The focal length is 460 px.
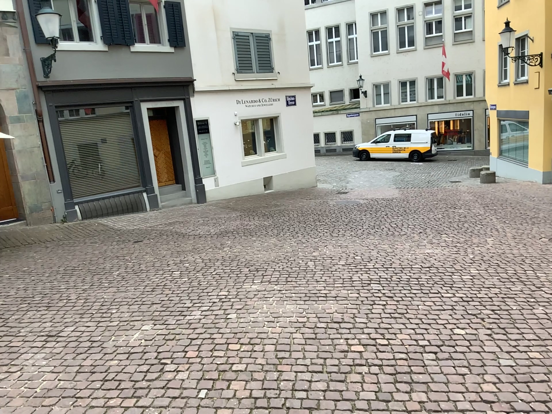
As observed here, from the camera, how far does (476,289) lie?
4691 millimetres

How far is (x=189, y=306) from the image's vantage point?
448cm

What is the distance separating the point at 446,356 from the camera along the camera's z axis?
128 inches

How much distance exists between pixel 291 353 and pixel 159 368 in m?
0.94

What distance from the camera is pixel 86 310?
4.53m

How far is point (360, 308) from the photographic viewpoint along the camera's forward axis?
4246mm

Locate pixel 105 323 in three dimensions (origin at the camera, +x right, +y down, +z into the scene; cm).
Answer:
(-149, 105, 413)

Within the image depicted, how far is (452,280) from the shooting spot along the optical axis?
4988 mm

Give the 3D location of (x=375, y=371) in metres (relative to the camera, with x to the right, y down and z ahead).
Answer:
(0.69, 1.09, 3.06)

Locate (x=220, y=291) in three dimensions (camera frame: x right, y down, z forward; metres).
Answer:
(-0.55, 0.90, 4.91)

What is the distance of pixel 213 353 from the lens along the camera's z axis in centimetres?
340

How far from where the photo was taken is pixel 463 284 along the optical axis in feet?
15.9

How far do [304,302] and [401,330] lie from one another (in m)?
1.04

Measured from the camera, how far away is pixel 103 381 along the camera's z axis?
3043 millimetres

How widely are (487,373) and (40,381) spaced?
2948mm
